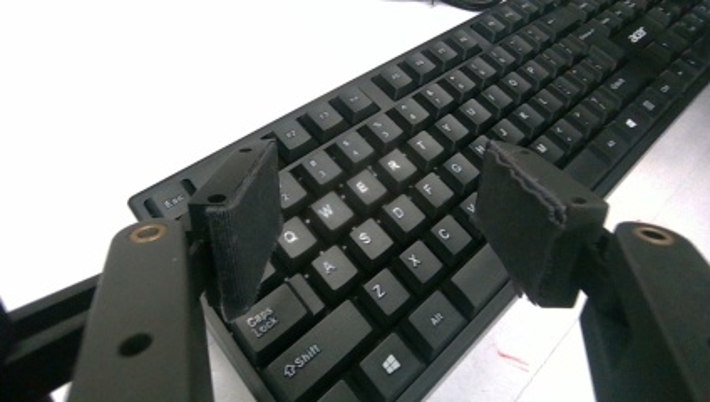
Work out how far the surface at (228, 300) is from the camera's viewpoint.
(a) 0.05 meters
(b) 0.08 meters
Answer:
b
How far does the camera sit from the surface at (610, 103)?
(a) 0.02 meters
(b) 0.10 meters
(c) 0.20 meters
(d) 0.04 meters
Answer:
c
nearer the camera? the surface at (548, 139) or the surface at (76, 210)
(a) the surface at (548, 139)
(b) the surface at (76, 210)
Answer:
b
